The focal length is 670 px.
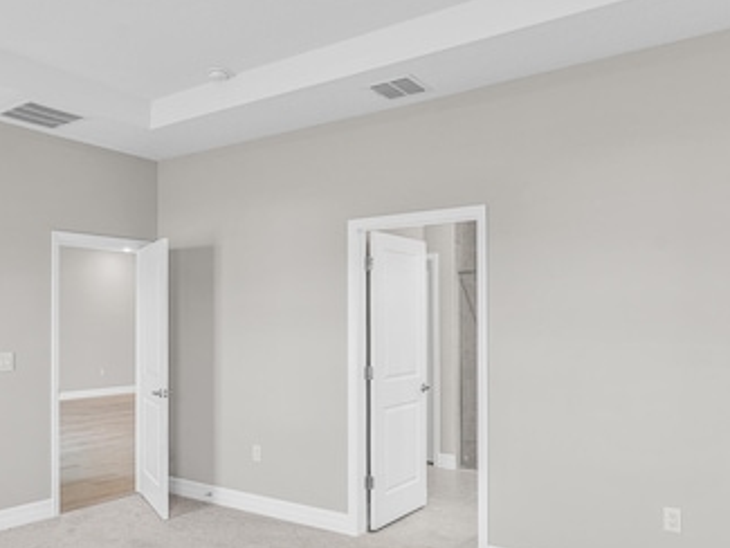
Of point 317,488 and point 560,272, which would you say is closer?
point 560,272

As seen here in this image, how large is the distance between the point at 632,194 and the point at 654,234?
23 cm

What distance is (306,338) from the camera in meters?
4.61

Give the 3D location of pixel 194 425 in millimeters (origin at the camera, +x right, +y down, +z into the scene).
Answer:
(-1364, 1209, 5114)

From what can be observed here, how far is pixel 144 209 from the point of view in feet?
17.4

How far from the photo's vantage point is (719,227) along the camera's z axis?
3.34 metres

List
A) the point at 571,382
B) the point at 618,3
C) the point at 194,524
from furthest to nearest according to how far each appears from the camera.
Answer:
the point at 194,524 > the point at 571,382 > the point at 618,3

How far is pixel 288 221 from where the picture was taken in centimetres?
474

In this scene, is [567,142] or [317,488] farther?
[317,488]

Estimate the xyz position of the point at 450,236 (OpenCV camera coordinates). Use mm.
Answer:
(764, -323, 6499)

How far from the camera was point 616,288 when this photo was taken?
140 inches

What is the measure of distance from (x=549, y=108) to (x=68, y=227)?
3.27 m

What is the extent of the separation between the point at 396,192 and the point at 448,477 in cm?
291

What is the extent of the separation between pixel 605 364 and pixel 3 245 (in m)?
3.75

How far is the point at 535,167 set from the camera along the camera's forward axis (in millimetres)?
3846

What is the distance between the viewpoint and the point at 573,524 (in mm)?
3570

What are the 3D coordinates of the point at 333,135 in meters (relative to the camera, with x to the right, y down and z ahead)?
(-0.23, -0.90, 4.58)

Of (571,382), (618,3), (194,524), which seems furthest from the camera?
(194,524)

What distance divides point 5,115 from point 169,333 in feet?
6.21

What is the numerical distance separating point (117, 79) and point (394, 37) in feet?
5.83

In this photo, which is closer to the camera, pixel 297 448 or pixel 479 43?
pixel 479 43

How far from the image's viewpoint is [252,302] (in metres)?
4.87

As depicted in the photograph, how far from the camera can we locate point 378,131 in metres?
4.41
